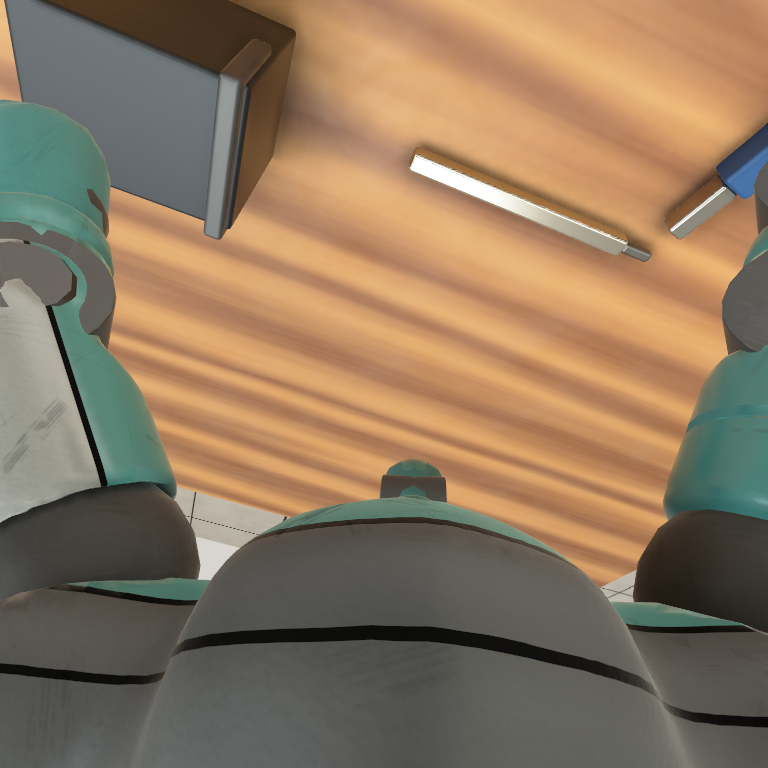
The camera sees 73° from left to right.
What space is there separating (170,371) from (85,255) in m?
0.347

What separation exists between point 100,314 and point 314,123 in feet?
0.694

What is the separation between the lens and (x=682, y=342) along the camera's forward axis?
321mm

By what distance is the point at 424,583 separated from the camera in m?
0.030

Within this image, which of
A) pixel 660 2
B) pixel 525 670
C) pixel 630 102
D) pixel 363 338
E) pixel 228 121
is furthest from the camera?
pixel 363 338

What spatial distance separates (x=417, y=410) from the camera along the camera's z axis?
40.0 cm

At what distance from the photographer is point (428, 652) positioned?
0.027m

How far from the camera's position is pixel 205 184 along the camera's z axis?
20.2 centimetres

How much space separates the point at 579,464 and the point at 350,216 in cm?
28.1

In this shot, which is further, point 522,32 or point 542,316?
point 542,316

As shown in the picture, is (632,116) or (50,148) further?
(632,116)

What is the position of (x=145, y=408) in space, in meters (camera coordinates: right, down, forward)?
(-0.033, 0.003, 0.072)

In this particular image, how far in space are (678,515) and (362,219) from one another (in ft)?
0.819

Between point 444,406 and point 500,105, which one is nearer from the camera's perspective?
point 500,105

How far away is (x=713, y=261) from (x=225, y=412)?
1.176ft

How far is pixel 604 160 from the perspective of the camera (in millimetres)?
245

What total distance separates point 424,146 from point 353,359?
0.517 feet

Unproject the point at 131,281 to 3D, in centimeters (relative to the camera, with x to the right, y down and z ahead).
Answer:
(-16.5, -6.7, 33.6)

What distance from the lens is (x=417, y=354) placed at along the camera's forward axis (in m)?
0.355

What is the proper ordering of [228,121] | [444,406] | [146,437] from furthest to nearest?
[444,406]
[228,121]
[146,437]

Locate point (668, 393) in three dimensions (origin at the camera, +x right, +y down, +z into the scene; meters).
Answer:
(0.196, 0.007, 0.355)

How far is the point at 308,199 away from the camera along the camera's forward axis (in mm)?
278

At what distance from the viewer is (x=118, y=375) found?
69 mm
